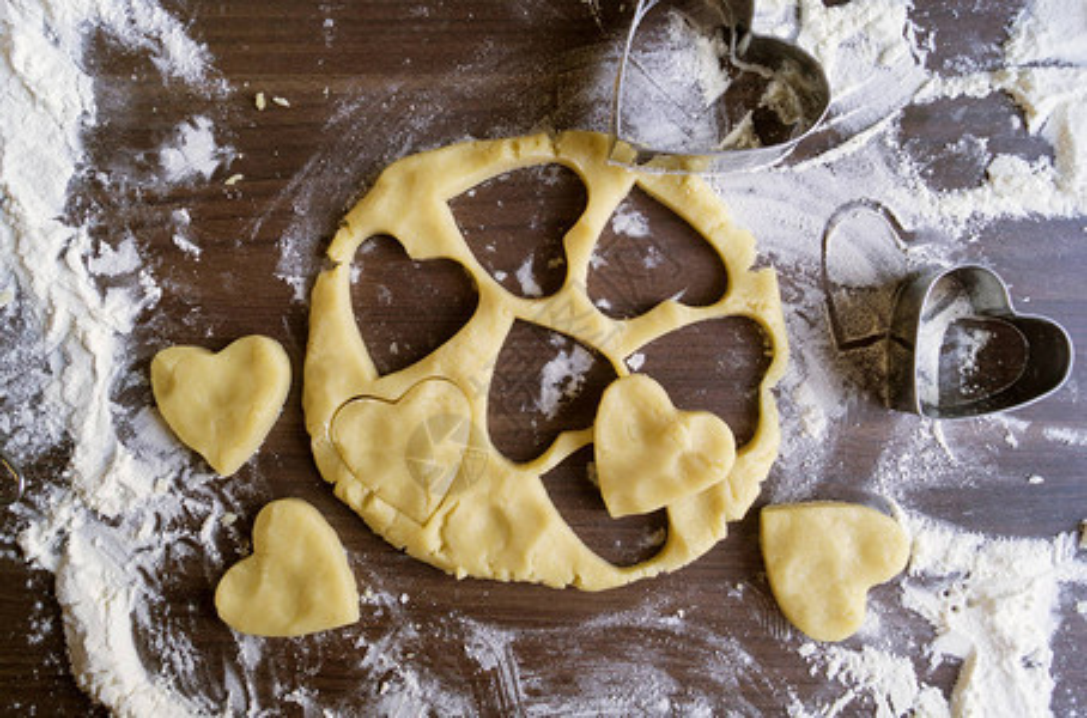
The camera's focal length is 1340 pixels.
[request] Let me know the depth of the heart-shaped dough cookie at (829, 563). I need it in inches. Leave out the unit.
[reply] 22.3
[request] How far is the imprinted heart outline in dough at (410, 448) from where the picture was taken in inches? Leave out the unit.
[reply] 22.1
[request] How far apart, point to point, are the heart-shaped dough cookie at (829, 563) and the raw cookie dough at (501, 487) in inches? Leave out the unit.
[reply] 5.6
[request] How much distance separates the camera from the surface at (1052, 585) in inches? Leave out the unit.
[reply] 22.8
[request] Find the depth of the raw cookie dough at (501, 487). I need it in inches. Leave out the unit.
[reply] 22.2
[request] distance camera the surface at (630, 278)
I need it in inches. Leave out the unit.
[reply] 22.7
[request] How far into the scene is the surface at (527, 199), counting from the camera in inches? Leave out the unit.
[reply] 22.6
